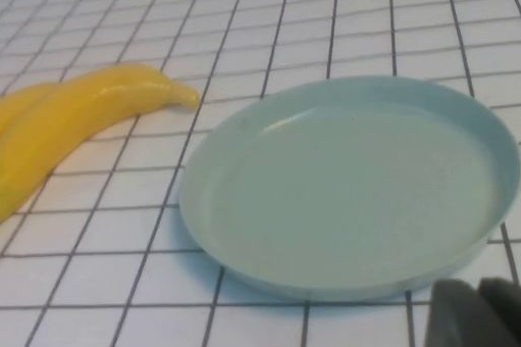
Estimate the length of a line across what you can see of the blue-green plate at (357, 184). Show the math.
Actual span ≈ 19.1 cm
Edges: (179, 188), (519, 188)
Apparent span = 519 - 179 = 340 px
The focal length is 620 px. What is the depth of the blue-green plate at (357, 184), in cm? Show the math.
Depth = focal length × actual span / apparent span = 620 × 19.1 / 340 = 34.8 cm
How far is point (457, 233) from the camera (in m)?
0.32
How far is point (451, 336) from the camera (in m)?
0.08
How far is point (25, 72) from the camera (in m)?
0.61
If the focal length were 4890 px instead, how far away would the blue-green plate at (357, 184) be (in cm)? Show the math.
Depth = focal length × actual span / apparent span = 4890 × 19.1 / 340 = 274.7 cm
